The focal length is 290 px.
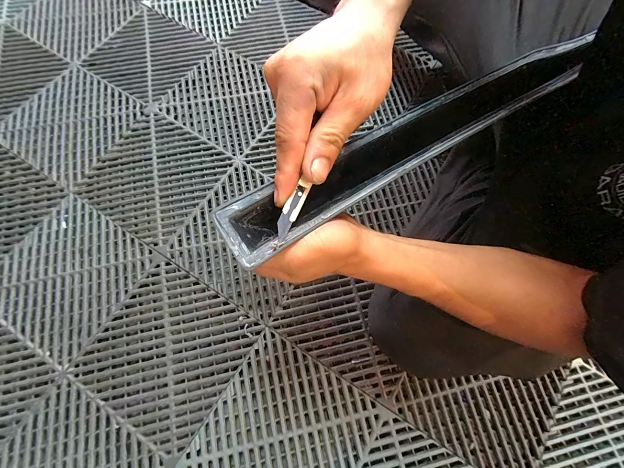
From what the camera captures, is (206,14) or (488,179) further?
(206,14)

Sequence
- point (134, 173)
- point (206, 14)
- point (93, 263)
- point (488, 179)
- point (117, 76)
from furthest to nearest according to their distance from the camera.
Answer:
point (206, 14), point (117, 76), point (134, 173), point (93, 263), point (488, 179)

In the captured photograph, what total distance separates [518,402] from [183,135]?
26.46 inches

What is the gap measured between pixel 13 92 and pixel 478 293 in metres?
0.812

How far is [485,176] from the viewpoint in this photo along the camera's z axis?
0.370 metres

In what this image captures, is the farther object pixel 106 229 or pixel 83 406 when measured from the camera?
pixel 106 229

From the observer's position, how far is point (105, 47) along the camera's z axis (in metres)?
0.577

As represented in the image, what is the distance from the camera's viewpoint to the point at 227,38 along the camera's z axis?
59.9 cm

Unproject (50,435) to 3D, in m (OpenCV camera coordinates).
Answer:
(-0.338, 0.260, 0.371)

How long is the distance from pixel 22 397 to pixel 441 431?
22.19 inches

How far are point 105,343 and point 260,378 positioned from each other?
227 millimetres

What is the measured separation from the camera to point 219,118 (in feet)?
1.766

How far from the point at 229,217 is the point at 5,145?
1.907 ft

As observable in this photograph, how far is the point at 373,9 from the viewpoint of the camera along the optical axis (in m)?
0.195

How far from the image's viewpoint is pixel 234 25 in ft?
2.012

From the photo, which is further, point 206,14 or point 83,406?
point 206,14

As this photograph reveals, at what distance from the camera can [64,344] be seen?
1.335ft

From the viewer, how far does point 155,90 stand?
0.543 metres

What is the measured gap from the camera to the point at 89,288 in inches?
17.02

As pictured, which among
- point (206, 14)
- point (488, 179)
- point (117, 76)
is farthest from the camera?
point (206, 14)

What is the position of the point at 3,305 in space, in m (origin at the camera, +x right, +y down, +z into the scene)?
(-0.452, 0.105, 0.421)

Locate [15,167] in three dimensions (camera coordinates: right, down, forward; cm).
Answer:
(-50.1, -11.3, 48.5)

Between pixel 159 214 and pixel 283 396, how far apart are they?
0.336 metres
